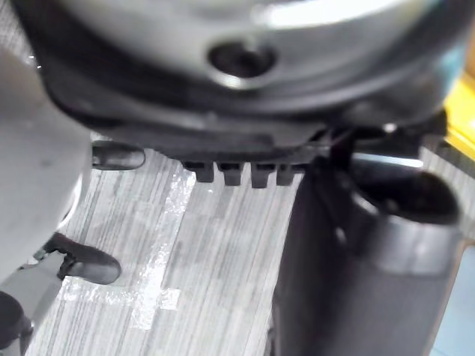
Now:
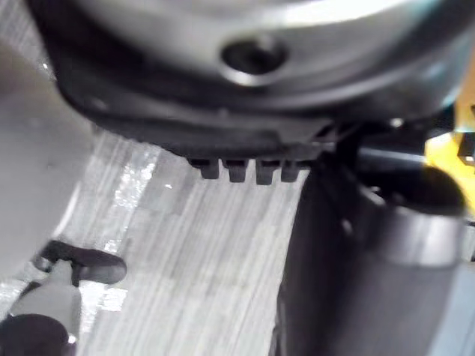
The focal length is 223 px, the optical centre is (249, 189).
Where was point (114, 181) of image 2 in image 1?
[164, 189]
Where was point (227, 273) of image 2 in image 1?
[269, 274]
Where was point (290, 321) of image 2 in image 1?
on the gripper
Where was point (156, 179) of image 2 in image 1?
[200, 185]
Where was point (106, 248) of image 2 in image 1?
[160, 250]
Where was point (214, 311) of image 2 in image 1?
[258, 311]
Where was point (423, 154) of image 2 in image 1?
moved
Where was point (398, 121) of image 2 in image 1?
moved
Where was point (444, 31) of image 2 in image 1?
on the gripper
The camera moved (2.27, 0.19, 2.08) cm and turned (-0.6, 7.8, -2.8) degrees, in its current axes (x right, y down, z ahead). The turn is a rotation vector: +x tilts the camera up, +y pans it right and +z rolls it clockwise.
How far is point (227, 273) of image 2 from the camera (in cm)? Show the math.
Same point in image 1: (269, 274)
Lens distortion: small
Corrected for the turn = (269, 274) rotated by (0.6, -7.8, 2.8) degrees = (234, 271)
Shift in x = 234 - 227 = 7 px, too small to triangulate
Estimated depth ≈ 72.2 cm
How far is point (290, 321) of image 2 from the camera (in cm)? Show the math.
Same point in image 1: it moves with the camera, so can't triangulate
Estimated depth ≈ 7.1 cm
